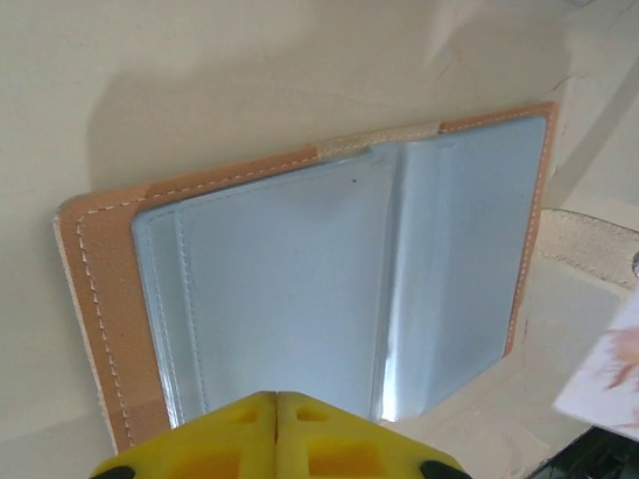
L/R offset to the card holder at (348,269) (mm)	right by 18
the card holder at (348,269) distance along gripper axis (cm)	4
